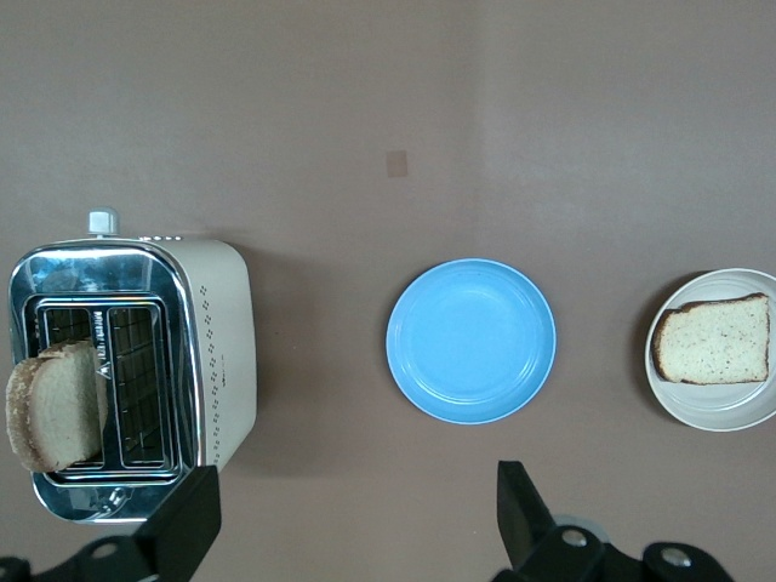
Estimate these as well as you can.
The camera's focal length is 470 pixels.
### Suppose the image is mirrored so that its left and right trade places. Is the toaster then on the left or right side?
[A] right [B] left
A

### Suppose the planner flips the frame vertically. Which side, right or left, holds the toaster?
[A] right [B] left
B

